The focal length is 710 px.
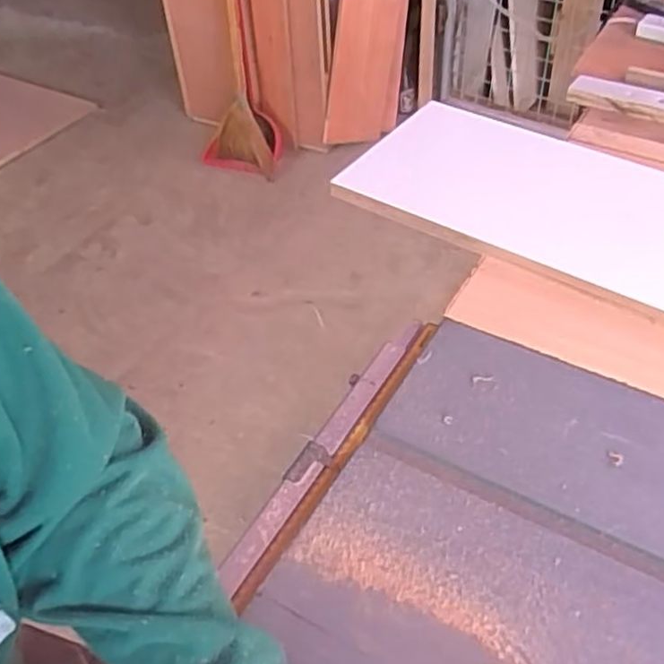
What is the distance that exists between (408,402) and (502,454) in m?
0.097

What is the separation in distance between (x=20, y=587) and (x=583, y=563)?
38.4cm

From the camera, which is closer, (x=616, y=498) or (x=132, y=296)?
(x=616, y=498)

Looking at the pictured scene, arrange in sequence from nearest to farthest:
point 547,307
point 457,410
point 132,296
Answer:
point 457,410
point 547,307
point 132,296

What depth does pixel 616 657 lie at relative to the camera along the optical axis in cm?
48.9

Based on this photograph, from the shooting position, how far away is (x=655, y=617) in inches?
19.88

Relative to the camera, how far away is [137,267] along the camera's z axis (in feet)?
6.340

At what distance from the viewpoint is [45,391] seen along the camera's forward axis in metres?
0.354

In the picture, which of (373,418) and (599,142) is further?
(599,142)

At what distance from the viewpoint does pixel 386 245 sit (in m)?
1.984

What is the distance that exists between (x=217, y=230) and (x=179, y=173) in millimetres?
361

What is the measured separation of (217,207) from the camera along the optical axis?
2.140 m

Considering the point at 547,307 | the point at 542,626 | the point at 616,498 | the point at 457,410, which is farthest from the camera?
the point at 547,307

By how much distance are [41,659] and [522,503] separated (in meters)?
0.446

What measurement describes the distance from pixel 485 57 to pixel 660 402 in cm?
190.9

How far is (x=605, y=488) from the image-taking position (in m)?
0.578

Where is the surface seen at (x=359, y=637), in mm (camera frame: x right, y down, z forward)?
(21, 214, 512)

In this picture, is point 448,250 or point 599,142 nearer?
point 599,142

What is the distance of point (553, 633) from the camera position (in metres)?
0.503

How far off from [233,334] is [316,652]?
129.6 centimetres

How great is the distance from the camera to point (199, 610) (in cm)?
38.4

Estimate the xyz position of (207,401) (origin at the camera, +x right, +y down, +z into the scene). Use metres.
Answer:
(-0.275, 0.155, 1.638)

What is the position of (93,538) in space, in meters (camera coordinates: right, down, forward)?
(-0.121, 0.105, 0.382)
